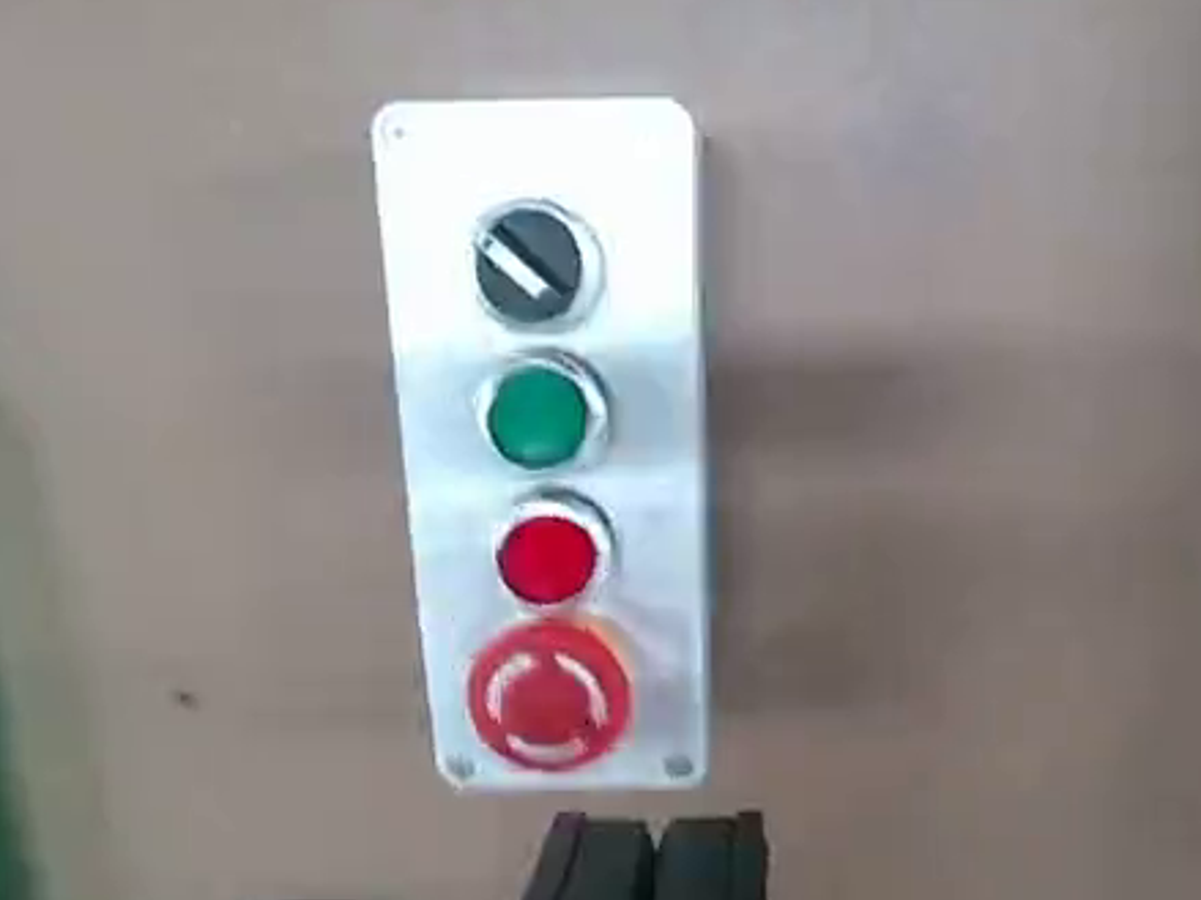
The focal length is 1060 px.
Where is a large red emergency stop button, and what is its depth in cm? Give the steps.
Location: (548, 693)
Opposite edges: (475, 721), (628, 670)
Size in the image = √((628 − 475)² + (721 − 670)²) = 161 px
Physical size ≈ 3.8 cm
Depth = focal length × physical size ÷ size in the image = 1060 × 3.8 ÷ 161 = 25.0 cm
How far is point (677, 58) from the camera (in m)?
0.287
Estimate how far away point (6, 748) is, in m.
0.352
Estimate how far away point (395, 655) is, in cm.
34.0
